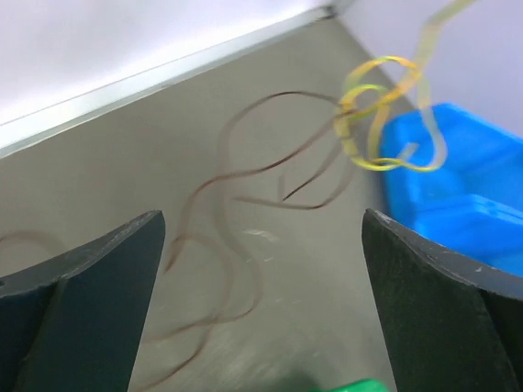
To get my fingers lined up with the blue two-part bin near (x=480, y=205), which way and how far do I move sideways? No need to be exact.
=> right by 0.26 m
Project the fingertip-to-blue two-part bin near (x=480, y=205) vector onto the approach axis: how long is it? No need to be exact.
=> 0.16 m
